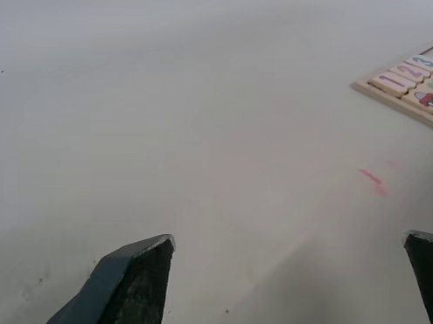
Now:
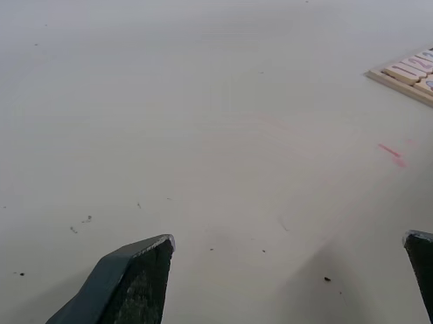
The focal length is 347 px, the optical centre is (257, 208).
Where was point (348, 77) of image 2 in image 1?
[333, 90]
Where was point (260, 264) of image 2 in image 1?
[220, 323]
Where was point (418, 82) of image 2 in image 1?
[406, 94]
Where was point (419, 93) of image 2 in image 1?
[407, 107]
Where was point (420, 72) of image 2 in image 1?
[408, 82]
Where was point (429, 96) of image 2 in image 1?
[416, 110]
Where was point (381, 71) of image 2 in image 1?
[368, 82]
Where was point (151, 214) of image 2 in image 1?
hidden
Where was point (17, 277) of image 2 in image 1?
out of view
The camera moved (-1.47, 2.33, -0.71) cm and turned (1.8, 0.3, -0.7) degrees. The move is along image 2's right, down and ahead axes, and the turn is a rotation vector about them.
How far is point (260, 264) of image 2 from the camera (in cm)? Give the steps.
Match in image 1: (220, 323)
Lens distortion: small
With the camera's turn undone = (220, 323) rotated by (-1.8, -0.3, 0.7) degrees = (216, 335)
Shift in y = 335 − 264 = 71 px
Pixels from centre = 335 − 208 = 127 px
Depth = (focal length × move down − pixels from centre × move ahead) / shift = (347 × 2.33 − 127 × (-0.71)) / 71 = (808.51 − (-90.17)) / 71 = 898.68 / 71 = 12.7 cm
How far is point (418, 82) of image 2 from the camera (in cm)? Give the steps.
Match in image 1: (406, 94)
Lens distortion: small
With the camera's turn undone = (406, 94) rotated by (-1.8, -0.3, 0.7) degrees = (404, 108)
Shift in y = 108 − 82 = 26 px
Pixels from centre = 108 − 208 = -100 px
Depth = (focal length × move down − pixels from centre × move ahead) / shift = (347 × 2.33 − (-100) × (-0.71)) / 26 = (808.51 − 71) / 26 = 737.51 / 26 = 28.4 cm
